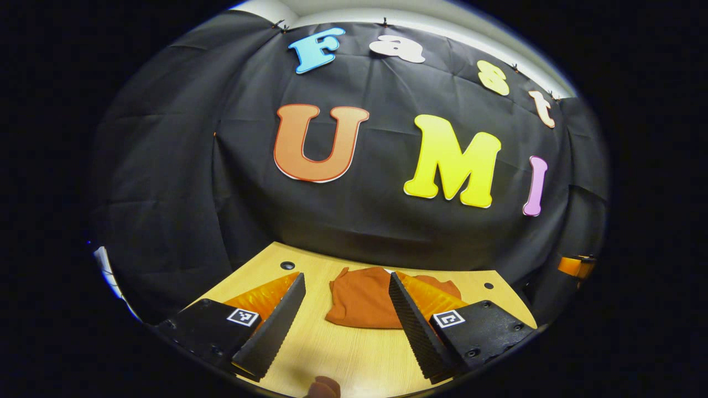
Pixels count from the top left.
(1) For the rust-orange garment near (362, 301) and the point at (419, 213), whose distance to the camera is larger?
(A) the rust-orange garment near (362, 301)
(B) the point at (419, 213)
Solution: (B)
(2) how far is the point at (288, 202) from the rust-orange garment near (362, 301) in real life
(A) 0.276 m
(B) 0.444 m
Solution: (B)
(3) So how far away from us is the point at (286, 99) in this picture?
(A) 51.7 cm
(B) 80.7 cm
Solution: (A)
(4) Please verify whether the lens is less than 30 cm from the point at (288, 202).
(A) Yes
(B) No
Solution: (B)
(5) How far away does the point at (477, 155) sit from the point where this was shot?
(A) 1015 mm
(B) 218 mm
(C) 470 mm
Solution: (C)
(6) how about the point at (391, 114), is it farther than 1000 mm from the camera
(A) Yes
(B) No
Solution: (B)
